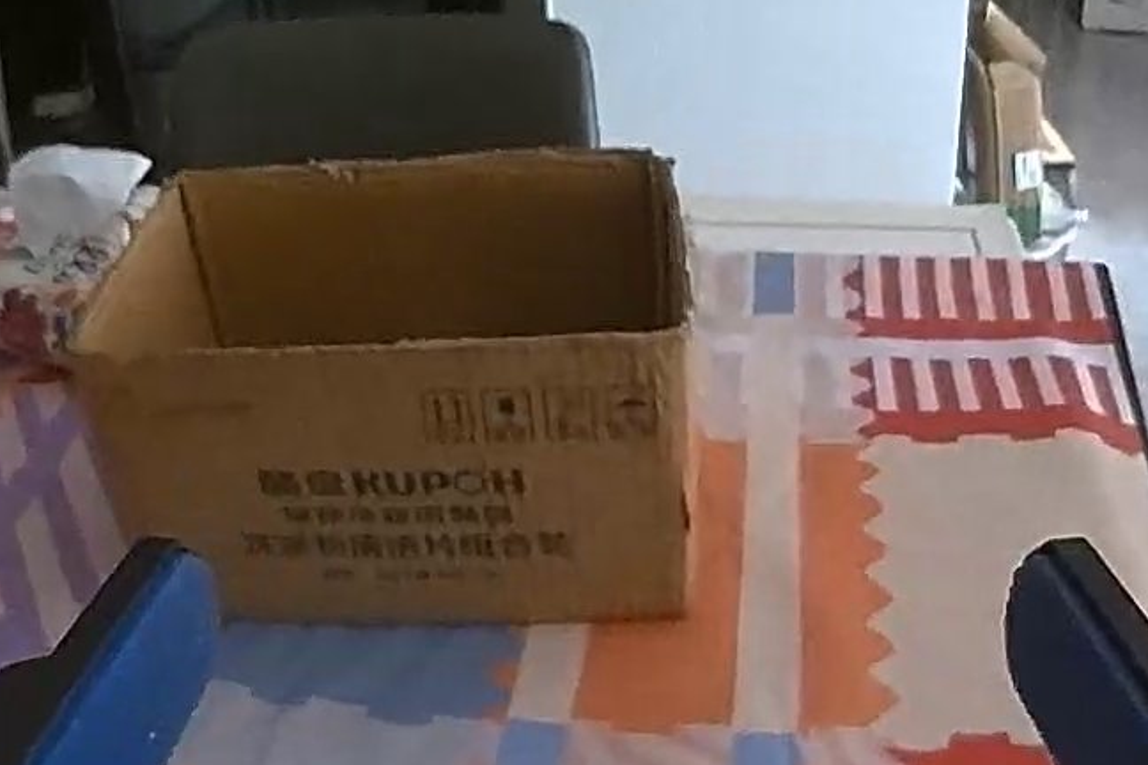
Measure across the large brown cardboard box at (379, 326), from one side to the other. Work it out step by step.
Real size ≈ 20.2 cm
Edges: (378, 163), (383, 618)
Size in the image = √((383 - 378)² + (618 - 163)²) = 455 px
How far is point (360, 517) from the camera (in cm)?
40.4
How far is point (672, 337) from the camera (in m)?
0.36
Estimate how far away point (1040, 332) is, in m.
0.61
